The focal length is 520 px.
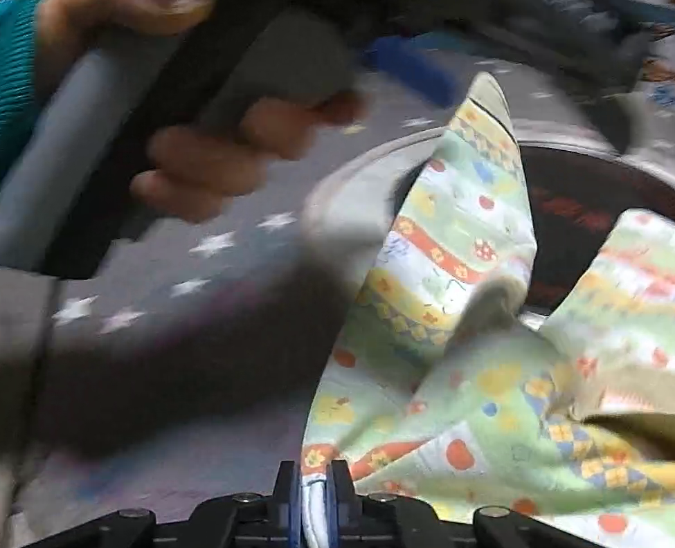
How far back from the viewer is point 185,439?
193 millimetres

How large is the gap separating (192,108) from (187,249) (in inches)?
7.20

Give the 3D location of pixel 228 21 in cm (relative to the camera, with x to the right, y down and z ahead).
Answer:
(-2.9, -7.2, 13.0)

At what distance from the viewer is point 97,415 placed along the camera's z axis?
209 millimetres

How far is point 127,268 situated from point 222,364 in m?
0.123

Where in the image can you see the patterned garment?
(457, 425)

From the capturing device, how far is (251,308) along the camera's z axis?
258mm

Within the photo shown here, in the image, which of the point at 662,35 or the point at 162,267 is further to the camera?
the point at 662,35

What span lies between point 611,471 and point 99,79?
0.193 metres

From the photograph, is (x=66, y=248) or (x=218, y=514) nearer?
(x=218, y=514)

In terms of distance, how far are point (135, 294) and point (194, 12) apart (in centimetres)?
20.1

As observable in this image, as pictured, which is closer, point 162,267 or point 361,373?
point 361,373

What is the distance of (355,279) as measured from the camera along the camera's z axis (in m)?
0.268

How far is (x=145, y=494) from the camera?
17.2cm

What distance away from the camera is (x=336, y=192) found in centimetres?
35.6

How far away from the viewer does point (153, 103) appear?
0.438ft

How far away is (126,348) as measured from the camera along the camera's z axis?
0.244m

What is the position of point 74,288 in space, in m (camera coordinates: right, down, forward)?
(-0.167, 0.005, 0.298)
